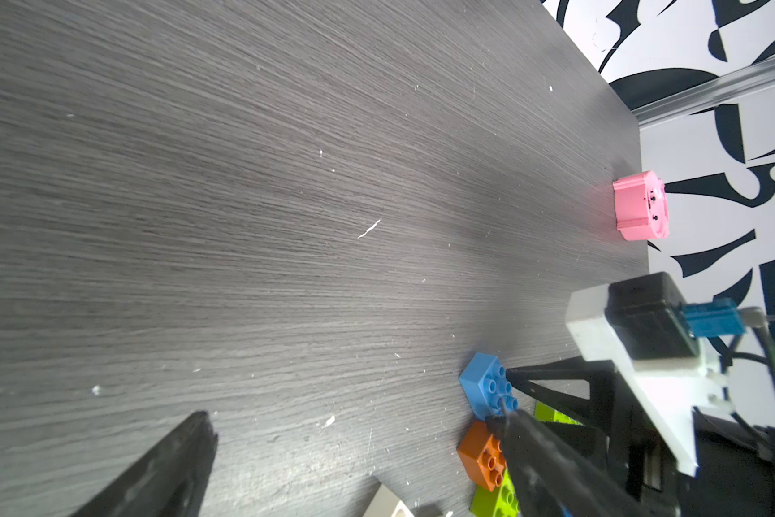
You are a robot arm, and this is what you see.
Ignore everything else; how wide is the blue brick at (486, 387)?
About 3.6 cm
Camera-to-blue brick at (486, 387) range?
About 23.4 cm
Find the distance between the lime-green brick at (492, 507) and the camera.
About 22.7 cm
